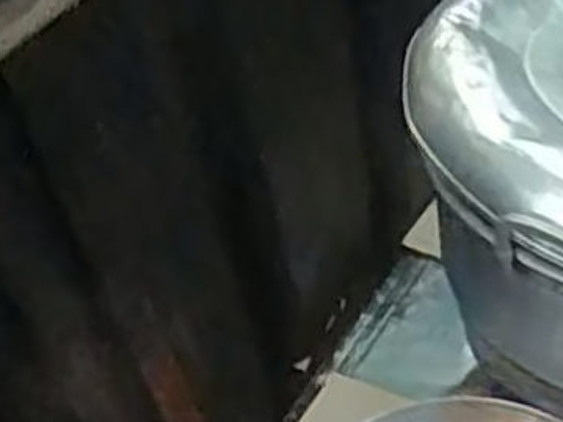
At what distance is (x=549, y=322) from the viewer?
0.738 meters

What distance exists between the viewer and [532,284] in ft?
2.323

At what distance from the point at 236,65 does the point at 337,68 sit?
0.364 ft

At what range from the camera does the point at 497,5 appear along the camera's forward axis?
33.02 inches

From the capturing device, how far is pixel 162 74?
0.990 metres

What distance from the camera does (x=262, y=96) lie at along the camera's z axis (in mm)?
1059

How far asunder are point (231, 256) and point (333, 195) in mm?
137

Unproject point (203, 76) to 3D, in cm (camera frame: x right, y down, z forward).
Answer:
(-7.1, -12.7, 101.1)

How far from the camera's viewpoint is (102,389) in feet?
2.952

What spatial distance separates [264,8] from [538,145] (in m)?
0.358

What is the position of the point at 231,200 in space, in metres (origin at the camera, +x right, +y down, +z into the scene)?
(-0.052, -0.011, 1.146)

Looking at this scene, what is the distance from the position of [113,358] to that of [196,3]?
31.9cm

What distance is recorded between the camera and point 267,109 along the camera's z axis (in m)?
1.077

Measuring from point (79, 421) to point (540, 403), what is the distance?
396 millimetres

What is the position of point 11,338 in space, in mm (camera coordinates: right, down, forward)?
(-203, 99, 830)

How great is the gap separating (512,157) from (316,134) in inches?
17.65

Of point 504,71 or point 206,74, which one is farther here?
point 206,74

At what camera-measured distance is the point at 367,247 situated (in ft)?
4.139

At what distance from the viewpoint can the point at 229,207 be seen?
1.148 m
